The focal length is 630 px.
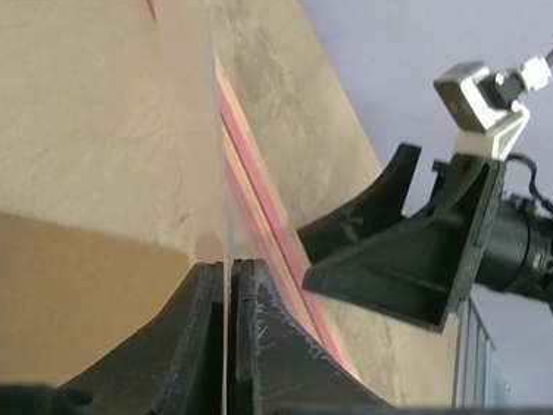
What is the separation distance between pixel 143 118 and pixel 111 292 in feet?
0.347

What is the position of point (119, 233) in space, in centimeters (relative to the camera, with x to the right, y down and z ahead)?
(-7.7, 1.2, 31.2)

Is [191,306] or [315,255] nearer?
[191,306]

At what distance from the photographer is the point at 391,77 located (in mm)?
657

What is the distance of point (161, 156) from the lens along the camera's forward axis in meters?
0.356

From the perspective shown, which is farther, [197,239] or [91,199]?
[197,239]

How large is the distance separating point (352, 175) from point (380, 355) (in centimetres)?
16.4

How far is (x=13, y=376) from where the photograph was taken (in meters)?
0.240

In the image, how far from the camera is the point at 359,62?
25.94 inches

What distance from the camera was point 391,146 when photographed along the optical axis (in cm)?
70.0

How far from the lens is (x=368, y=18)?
0.631 meters

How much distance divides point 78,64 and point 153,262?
10.8 cm

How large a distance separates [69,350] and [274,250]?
0.615 feet

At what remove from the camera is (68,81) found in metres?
0.308

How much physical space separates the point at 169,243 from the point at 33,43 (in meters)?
0.124

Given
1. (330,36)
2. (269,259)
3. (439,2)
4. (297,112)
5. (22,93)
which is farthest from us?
(330,36)

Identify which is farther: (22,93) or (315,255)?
(315,255)

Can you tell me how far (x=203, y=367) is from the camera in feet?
0.292

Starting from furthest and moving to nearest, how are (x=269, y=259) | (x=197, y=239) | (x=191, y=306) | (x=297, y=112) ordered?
(x=297, y=112)
(x=269, y=259)
(x=197, y=239)
(x=191, y=306)

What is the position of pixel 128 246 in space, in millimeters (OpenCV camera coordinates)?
(-73, 19, 311)

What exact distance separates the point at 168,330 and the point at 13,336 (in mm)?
169

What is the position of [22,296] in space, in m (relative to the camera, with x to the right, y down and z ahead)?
(-0.101, 0.035, 0.252)

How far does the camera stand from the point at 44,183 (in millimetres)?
280
